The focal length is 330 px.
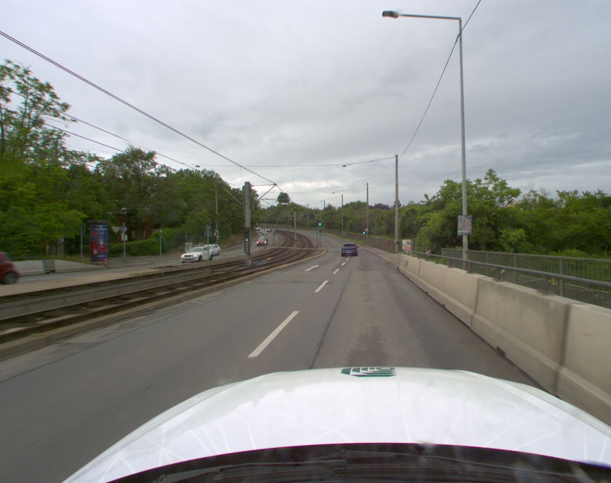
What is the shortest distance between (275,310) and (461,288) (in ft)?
13.6

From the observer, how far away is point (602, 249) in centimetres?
2241

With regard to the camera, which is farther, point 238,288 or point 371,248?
point 371,248

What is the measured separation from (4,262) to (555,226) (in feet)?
106

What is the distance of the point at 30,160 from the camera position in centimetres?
2814

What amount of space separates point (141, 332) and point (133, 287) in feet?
24.7

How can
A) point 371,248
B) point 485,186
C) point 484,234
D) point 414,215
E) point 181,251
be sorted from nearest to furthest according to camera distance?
point 484,234, point 485,186, point 414,215, point 371,248, point 181,251

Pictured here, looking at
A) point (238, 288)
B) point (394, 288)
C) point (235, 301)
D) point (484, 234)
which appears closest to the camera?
point (235, 301)

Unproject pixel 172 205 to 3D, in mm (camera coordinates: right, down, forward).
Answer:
(-26579, -7381, 74957)

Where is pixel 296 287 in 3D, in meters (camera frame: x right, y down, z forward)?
(-0.20, 1.58, 11.83)

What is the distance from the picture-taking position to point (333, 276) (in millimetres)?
14967

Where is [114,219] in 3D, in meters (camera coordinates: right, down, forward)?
(-28.34, -3.39, 56.85)

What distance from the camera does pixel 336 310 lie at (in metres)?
7.42

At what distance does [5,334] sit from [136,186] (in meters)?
57.0

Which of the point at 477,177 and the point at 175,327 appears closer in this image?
the point at 175,327

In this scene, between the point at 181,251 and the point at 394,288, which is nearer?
the point at 394,288

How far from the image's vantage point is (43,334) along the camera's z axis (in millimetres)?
6016

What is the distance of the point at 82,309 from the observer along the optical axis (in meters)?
9.84

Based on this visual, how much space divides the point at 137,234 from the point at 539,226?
62.5 m

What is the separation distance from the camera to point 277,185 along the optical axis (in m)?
26.7

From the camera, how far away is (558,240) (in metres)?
22.5

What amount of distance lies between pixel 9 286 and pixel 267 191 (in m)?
15.6

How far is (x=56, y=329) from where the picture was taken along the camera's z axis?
6.27 meters
